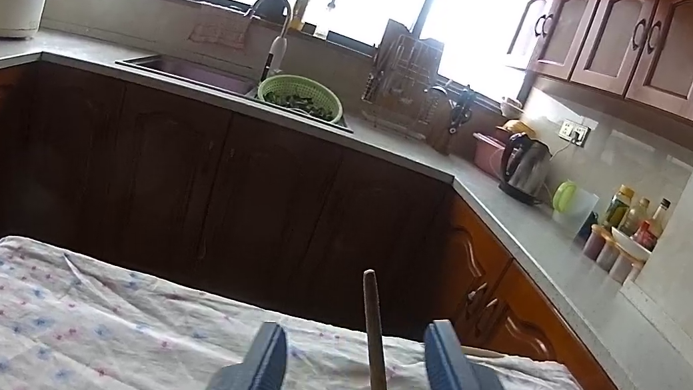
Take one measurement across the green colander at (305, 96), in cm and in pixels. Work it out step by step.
True span ≈ 31.0 cm
Edges: (261, 82), (342, 109)
Span in pixels = sqrt((342 - 261)^2 + (109 - 82)^2) = 85 px
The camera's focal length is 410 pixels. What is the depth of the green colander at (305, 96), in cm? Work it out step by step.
Distance = focal length * true span / span in pixels = 410 * 31.0 / 85 = 149.5 cm
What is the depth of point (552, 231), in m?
1.153
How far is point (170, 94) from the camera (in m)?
1.093
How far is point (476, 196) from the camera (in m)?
1.167
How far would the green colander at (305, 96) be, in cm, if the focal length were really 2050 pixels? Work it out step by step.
Distance = focal length * true span / span in pixels = 2050 * 31.0 / 85 = 747.6 cm
